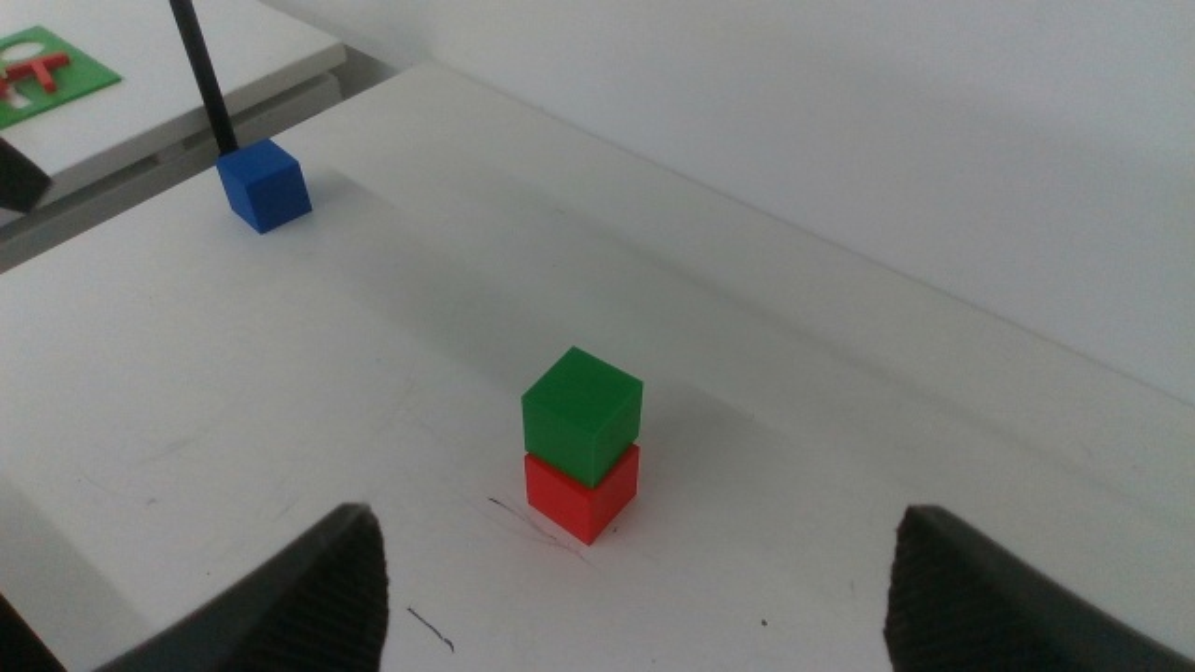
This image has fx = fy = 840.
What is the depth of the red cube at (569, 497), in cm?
52.3
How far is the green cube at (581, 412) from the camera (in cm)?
48.6
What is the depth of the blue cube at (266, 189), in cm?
69.0
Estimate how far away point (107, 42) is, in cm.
94.0
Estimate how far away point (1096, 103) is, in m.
0.54
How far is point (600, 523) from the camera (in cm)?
51.2
